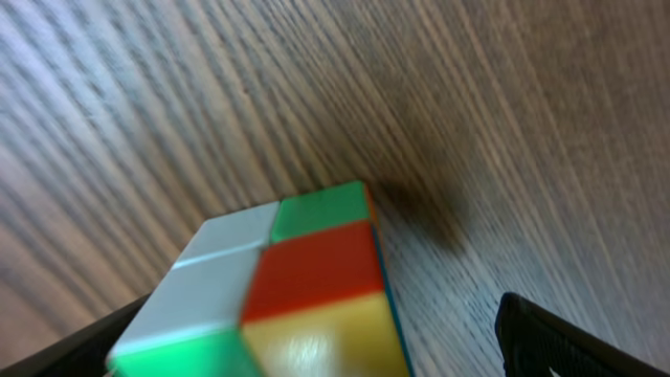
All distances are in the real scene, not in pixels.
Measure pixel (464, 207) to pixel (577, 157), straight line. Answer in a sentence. Pixel (577, 157) lies at a distance from pixel (464, 207) of about 3.4 centimetres.
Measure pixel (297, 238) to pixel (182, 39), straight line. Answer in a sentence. Pixel (182, 39) lies at a distance from pixel (297, 238) of about 5.7 centimetres.
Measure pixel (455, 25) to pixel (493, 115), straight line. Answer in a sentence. Pixel (493, 115) lies at a distance from pixel (455, 25) of about 2.6 centimetres.
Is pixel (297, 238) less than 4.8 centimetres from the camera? no
